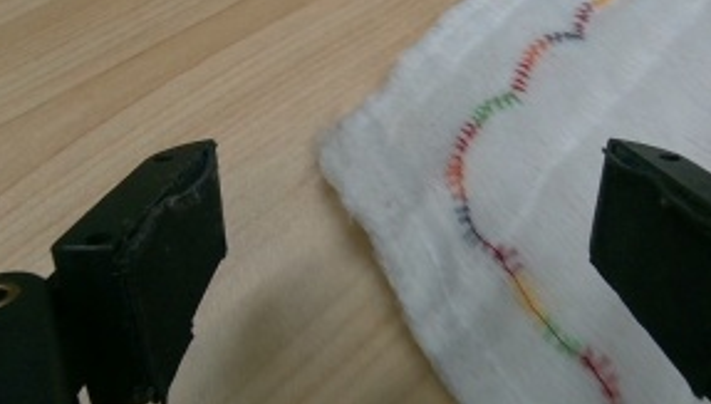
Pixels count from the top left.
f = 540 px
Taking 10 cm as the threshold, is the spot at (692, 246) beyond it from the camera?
No
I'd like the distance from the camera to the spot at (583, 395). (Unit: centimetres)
Roughly 11.2 cm
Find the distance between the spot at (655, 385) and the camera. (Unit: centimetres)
Roughly 11.3 cm
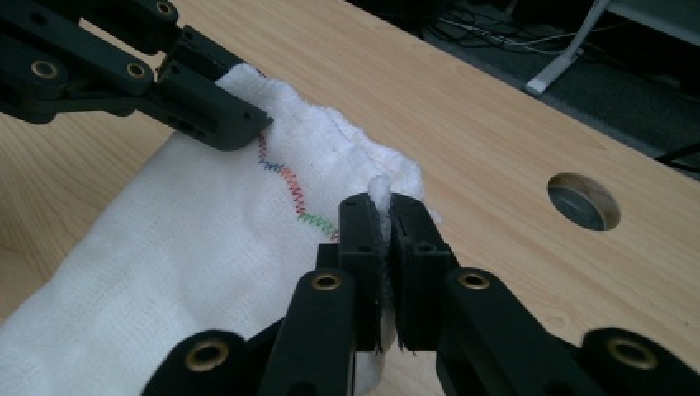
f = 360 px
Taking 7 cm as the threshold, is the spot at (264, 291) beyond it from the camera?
Yes
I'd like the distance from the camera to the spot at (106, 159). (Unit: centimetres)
Roughly 21.9 cm
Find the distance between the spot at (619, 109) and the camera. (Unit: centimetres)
Roughly 146.3 cm
